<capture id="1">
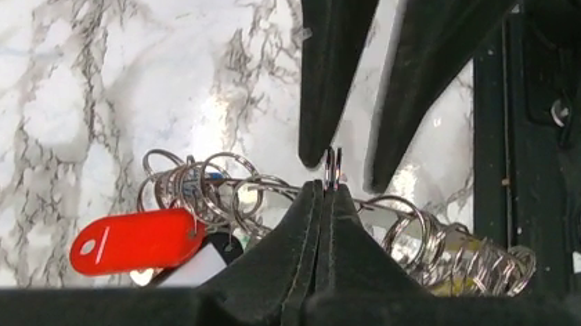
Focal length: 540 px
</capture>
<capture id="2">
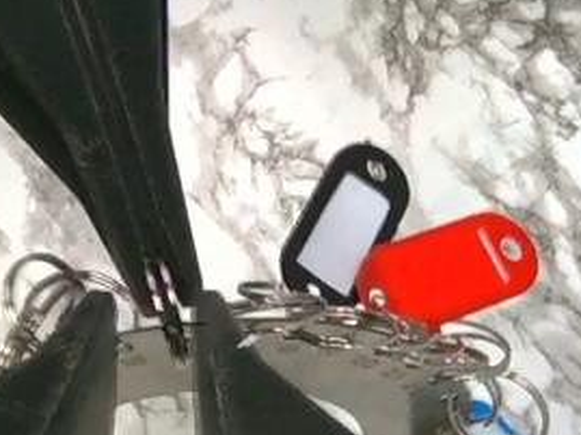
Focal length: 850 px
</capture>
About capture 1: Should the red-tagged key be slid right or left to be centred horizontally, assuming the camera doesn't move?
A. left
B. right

B

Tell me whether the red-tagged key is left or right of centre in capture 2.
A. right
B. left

A

